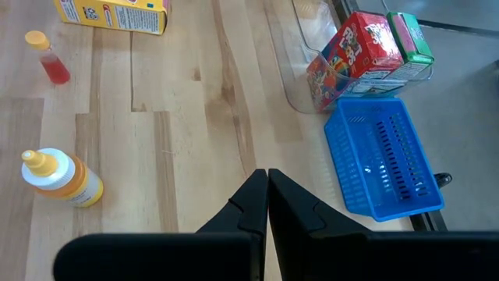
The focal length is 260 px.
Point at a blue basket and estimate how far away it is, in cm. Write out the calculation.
Pixel: (391, 191)
Edge pixels: (335, 169), (420, 145)
Size in the image = sqrt((420 - 335)**2 + (169 - 145)**2) = 88 px
True size ~ 11.6 cm
Depth = focal length * true size / size in the image = 260 * 11.6 / 88 = 34.3 cm
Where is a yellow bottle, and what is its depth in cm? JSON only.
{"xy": [63, 179], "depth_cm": 17.8}
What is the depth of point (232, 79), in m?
0.359
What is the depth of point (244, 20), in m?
0.406
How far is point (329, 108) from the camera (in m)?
0.366
